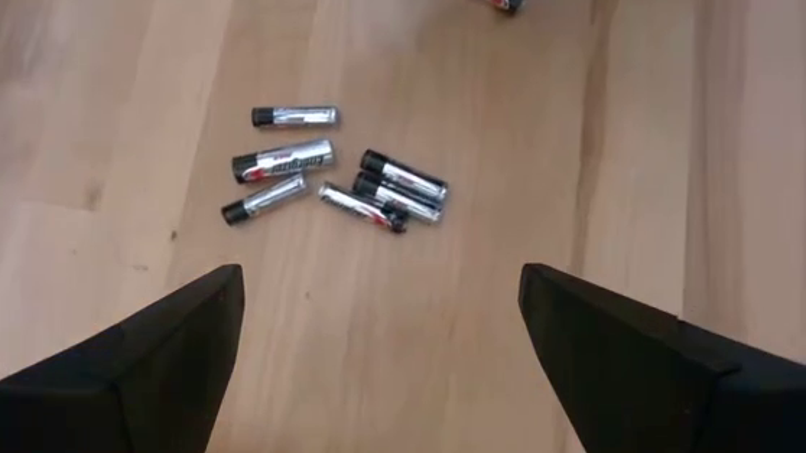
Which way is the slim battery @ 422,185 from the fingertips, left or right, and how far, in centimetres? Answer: Right by 2.4 cm.
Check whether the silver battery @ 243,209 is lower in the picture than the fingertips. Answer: No.
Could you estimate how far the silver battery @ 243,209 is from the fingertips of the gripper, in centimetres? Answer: 13.0 cm.
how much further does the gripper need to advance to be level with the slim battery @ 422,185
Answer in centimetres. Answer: 11.1 cm.
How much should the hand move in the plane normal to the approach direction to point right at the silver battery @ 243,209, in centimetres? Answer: Left by 6.0 cm, then down by 2.2 cm.
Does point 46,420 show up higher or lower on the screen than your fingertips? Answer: Lower.
